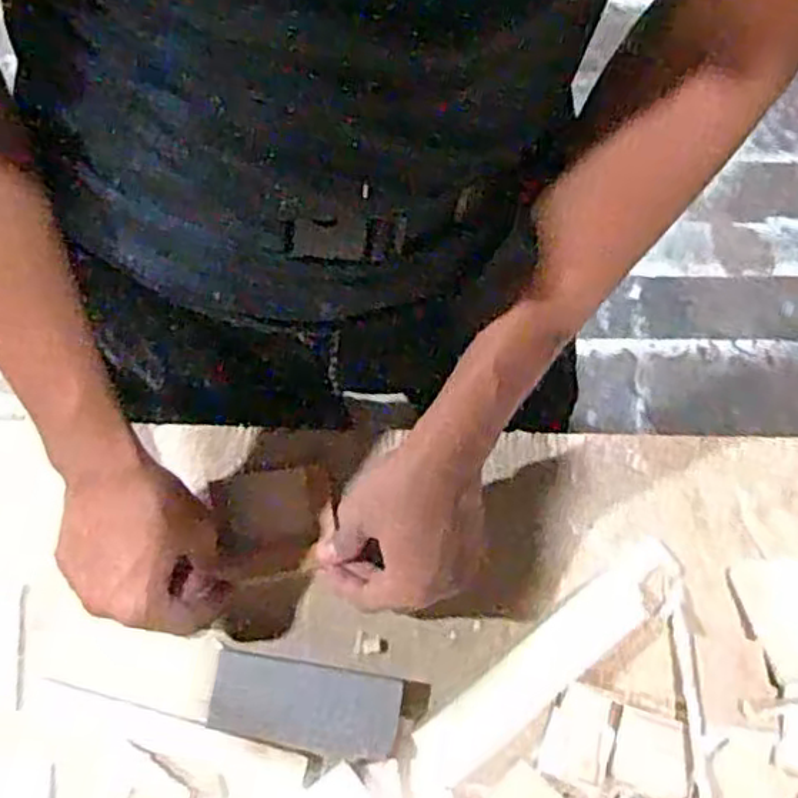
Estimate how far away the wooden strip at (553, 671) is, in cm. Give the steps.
Opposite edges: (414, 777), (674, 557)
True size ≈ 22.7 cm
Size in the image = √((674 - 414)² + (777 - 557)²) = 341 px
Focal length ≈ 840 px
Depth = focal length × true size / size in the image = 840 × 22.7 / 341 = 55.9 cm
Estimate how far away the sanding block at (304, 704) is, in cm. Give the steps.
Opposite edges: (211, 690), (399, 726)
True size ≈ 12.4 cm
Size in the image = √((399 - 211)² + (726 - 690)²) = 191 px
Depth = focal length × true size / size in the image = 840 × 12.4 / 191 = 54.5 cm
